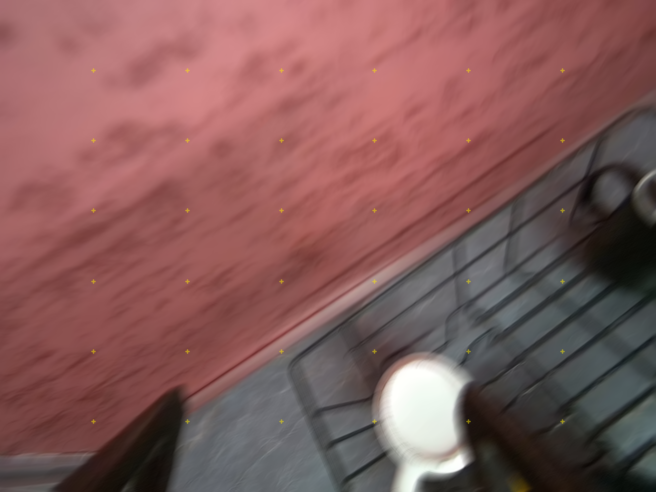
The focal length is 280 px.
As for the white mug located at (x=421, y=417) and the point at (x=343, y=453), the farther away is the point at (x=343, y=453).
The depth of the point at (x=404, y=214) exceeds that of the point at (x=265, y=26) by 20 cm.
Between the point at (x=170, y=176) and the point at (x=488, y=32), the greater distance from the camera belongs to the point at (x=488, y=32).
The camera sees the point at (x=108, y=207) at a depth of 19 cm.
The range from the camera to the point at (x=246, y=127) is 20 cm.
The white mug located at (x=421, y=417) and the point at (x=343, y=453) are 15 cm apart.
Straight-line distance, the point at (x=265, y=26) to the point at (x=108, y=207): 16 cm.
